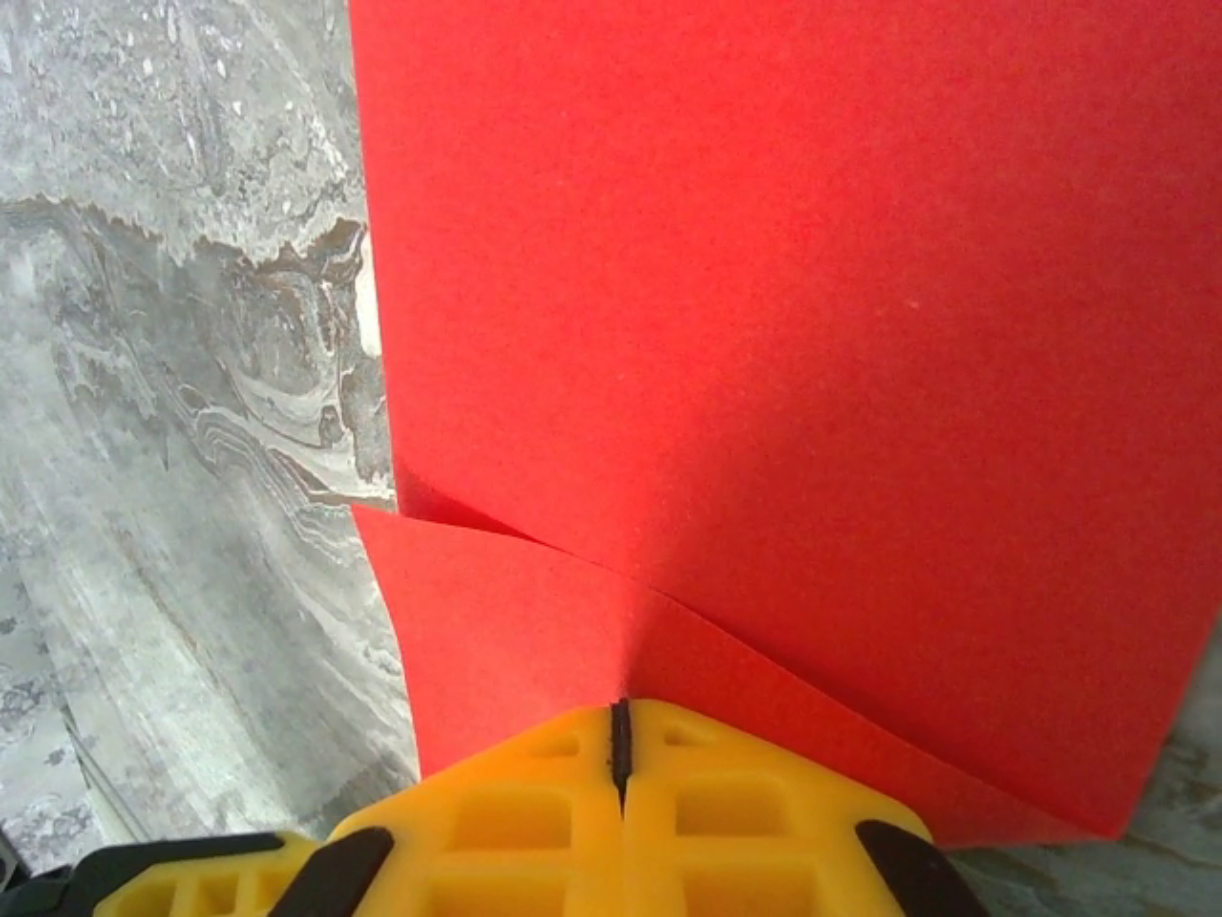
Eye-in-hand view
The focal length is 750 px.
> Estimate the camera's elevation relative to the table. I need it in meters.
approx. 0.059 meters
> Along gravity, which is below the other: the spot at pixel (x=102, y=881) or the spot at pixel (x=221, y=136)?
the spot at pixel (x=221, y=136)
